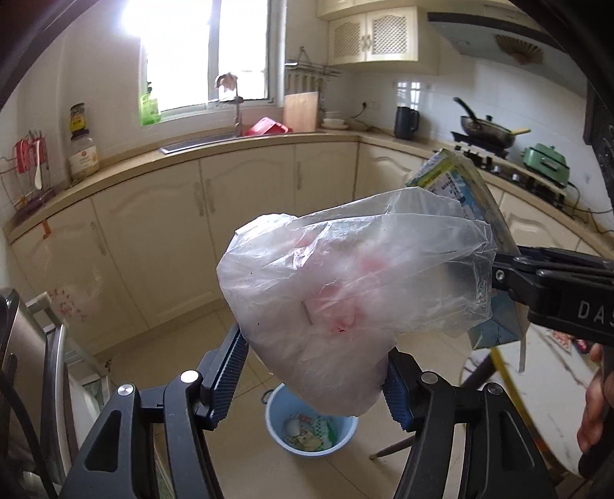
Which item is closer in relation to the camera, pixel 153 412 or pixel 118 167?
pixel 153 412

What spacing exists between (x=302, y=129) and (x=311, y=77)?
0.627 metres

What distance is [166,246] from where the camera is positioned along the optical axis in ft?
2.765

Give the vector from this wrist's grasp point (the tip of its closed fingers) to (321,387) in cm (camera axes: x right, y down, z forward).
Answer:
(0.6, 1.7, -3.2)

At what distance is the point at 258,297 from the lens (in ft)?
0.311

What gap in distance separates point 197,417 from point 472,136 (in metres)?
1.327

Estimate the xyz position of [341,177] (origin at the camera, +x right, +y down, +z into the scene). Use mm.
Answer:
(181, -513, 1276)

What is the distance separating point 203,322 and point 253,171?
753mm

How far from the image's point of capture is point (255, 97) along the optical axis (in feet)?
4.352

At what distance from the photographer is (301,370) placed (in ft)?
0.319

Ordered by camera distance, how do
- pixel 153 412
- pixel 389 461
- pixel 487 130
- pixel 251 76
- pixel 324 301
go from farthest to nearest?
pixel 251 76 > pixel 487 130 > pixel 389 461 > pixel 324 301 > pixel 153 412

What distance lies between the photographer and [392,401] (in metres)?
0.082

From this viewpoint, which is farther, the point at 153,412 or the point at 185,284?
the point at 185,284

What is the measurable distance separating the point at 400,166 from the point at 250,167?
2.402 ft

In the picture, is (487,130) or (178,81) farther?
(178,81)

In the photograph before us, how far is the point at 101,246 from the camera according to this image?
2.115ft

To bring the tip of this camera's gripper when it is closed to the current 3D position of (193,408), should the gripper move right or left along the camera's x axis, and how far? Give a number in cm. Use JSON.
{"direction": "left", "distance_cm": 3.7}

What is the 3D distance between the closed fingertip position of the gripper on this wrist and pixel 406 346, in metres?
1.031

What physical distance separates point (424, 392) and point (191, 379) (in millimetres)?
81

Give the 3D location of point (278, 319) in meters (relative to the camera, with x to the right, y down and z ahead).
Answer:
(-0.012, 0.020, 0.096)

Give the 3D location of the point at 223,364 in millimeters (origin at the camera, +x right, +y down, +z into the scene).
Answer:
(-32, 36, 83)

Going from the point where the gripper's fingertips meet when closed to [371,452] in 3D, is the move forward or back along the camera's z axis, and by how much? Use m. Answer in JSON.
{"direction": "forward", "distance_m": 0.511}

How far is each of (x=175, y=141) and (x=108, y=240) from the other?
0.734 metres

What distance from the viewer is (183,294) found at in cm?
100.9

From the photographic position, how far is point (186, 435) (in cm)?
4.8

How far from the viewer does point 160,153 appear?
792 millimetres

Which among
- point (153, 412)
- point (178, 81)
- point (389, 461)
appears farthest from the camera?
point (178, 81)
